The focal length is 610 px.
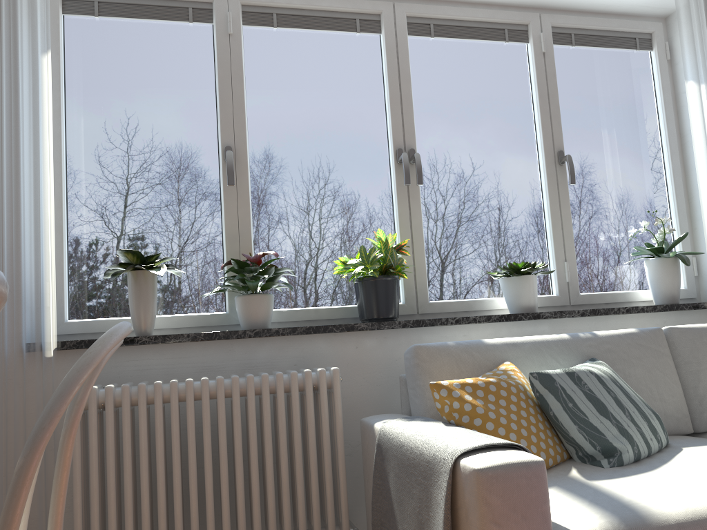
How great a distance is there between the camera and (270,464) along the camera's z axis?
2.03m

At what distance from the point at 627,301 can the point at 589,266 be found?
24 cm

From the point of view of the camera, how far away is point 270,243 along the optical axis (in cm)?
260

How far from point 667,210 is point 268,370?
220 cm

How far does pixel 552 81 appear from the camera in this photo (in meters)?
3.00

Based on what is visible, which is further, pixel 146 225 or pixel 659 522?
pixel 146 225

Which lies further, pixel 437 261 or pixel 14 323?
pixel 437 261

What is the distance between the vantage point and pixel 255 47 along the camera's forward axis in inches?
106

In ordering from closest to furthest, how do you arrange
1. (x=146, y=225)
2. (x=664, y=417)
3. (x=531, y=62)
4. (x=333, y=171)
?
(x=664, y=417) < (x=146, y=225) < (x=333, y=171) < (x=531, y=62)

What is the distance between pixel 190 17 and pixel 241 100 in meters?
0.42

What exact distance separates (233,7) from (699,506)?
2.47 metres

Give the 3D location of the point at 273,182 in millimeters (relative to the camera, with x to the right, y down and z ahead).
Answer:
(-344, -402, 2639)

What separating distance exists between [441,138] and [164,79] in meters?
1.25

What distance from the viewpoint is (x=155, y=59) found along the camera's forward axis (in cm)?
258

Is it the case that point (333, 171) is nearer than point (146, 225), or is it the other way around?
point (146, 225)

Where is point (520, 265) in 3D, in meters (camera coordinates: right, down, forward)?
(0.72, -0.04, 2.66)

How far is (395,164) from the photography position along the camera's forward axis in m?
2.74

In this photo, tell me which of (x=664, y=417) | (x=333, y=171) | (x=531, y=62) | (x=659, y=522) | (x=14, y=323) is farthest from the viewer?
(x=531, y=62)

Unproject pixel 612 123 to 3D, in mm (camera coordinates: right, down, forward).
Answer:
(1314, -773, 3103)

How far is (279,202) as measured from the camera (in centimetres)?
263

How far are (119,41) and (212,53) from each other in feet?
1.23

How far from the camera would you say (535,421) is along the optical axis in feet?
5.96

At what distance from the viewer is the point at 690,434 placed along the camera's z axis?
2310 mm
